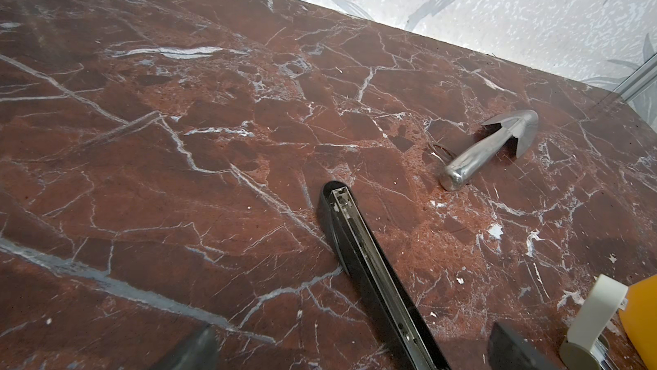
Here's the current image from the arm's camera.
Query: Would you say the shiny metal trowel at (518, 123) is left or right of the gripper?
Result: Right.
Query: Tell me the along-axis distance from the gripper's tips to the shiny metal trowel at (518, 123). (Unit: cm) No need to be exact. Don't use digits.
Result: Thirty centimetres.
